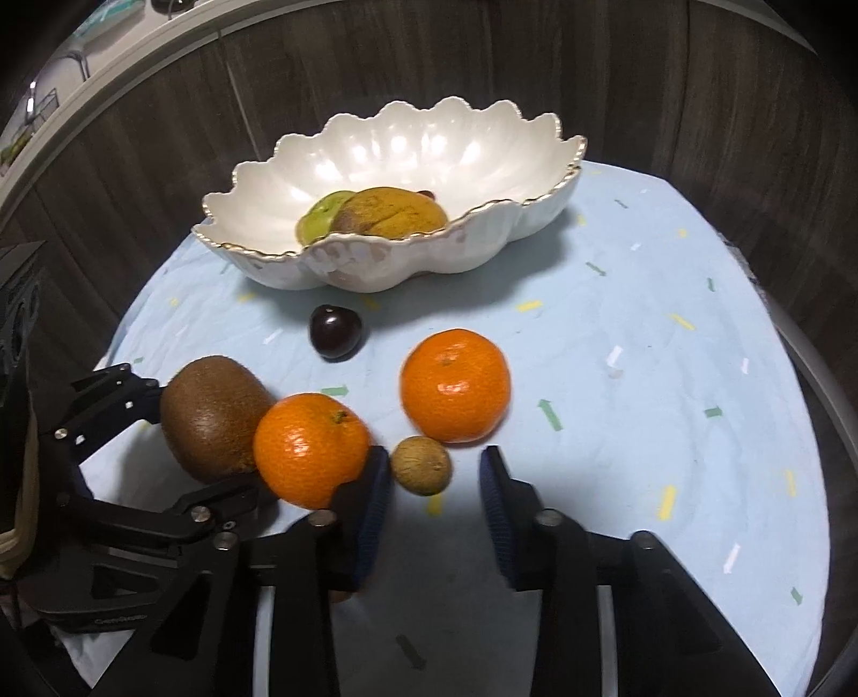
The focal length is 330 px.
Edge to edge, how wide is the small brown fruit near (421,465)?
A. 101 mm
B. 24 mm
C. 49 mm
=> B.
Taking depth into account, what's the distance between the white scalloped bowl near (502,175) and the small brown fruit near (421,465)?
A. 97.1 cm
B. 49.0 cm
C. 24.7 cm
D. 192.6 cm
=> C.
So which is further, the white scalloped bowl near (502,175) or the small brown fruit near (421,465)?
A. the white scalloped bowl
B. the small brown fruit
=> A.
